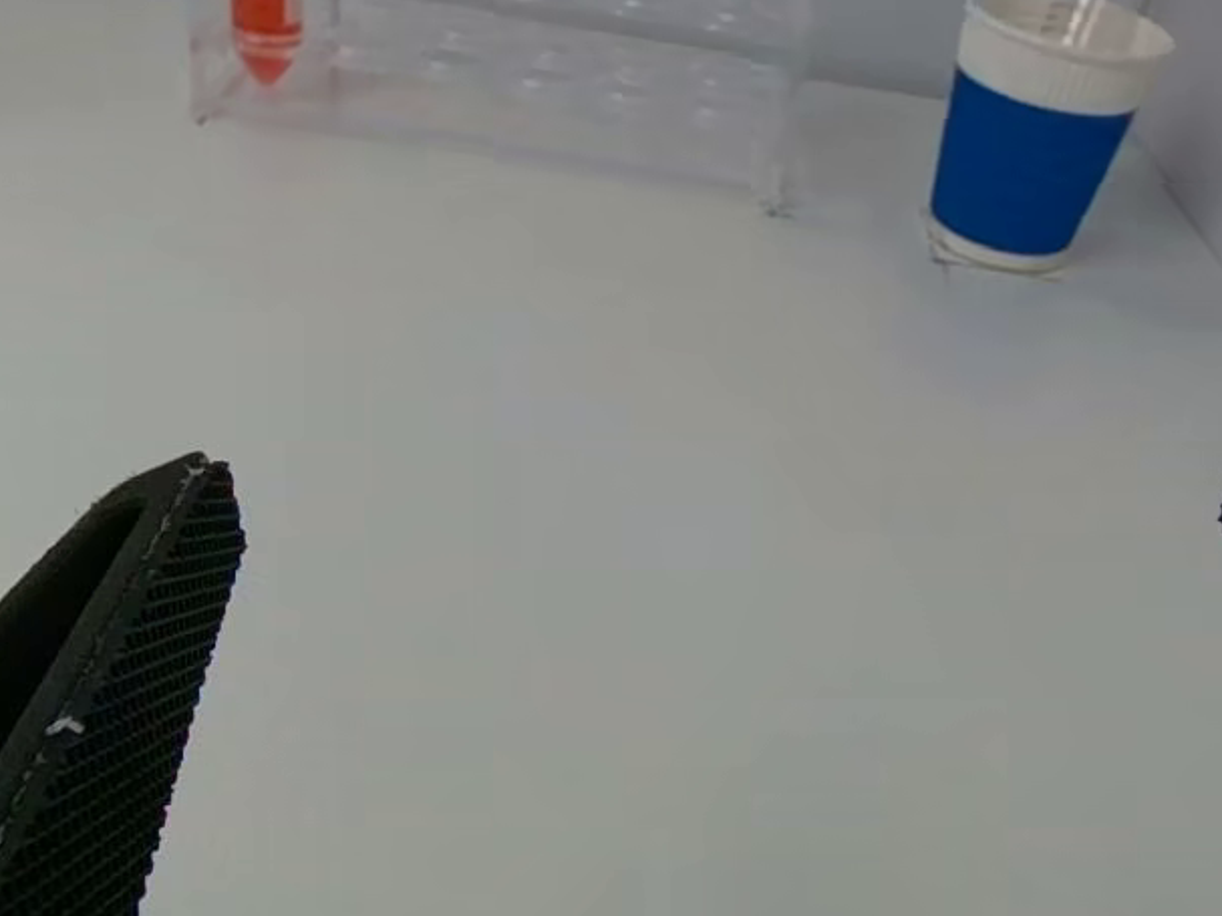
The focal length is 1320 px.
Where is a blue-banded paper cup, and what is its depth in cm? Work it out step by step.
Position in the image: (1055, 75)
Edges: (1023, 270), (1073, 7)
Span in pixels = √((1073 − 1023)² + (270 − 7)²) = 268 px
Actual span ≈ 10.0 cm
Distance from the camera = focal length × actual span / span in pixels = 1320 × 10.0 / 268 = 49.3 cm
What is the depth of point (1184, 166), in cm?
60.5
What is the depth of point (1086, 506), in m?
0.394
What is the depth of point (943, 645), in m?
0.334
